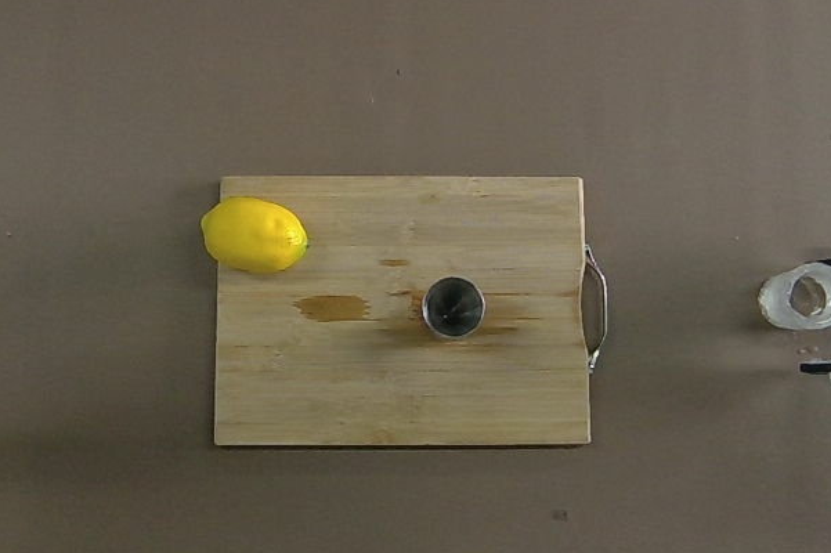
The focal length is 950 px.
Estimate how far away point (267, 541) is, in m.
0.845
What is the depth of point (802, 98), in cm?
89.9
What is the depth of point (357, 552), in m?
0.845
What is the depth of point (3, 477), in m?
0.846
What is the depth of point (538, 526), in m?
0.849
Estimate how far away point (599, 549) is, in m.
0.847
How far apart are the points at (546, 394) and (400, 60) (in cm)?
34.1
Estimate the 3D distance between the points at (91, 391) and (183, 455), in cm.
10.1
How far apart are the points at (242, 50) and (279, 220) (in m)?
0.194
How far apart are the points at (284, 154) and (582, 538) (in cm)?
44.5
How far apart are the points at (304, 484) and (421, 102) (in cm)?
36.8
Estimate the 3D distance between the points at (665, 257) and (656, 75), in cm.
17.6
